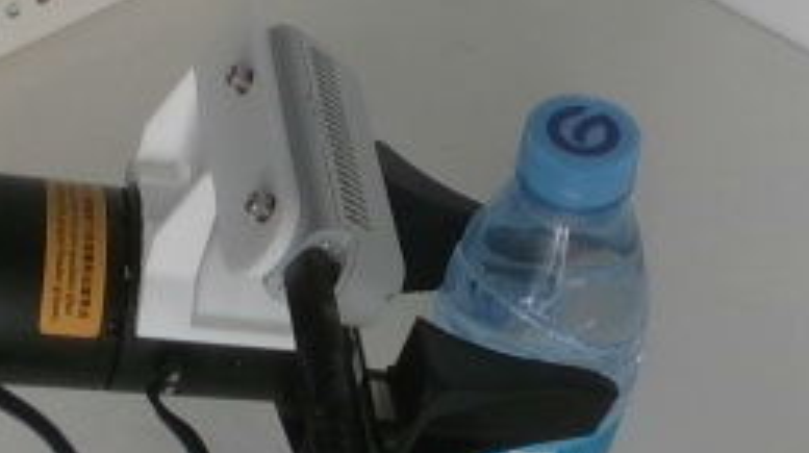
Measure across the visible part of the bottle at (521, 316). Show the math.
True span ≈ 6.1 cm
Endpoints: (435, 315), (644, 319)
Span in pixels = √((644 − 435)² + (319 − 315)²) = 209 px
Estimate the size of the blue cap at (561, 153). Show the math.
True span ≈ 3.1 cm
Endpoints: (520, 153), (638, 153)
Span in pixels = 638 − 520 = 118 px
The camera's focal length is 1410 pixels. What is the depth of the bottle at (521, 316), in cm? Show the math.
Depth = focal length × true span ÷ span in pixels = 1410 × 6.1 ÷ 209 = 41.2 cm
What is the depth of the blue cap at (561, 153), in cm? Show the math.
Depth = focal length × true span ÷ span in pixels = 1410 × 3.1 ÷ 118 = 37.0 cm
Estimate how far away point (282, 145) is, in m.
0.306
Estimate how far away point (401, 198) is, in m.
0.414
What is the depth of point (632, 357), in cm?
42.3
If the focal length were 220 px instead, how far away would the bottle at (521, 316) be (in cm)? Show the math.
Depth = focal length × true span ÷ span in pixels = 220 × 6.1 ÷ 209 = 6.4 cm
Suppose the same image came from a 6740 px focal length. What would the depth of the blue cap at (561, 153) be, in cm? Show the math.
Depth = focal length × true span ÷ span in pixels = 6740 × 3.1 ÷ 118 = 177.1 cm
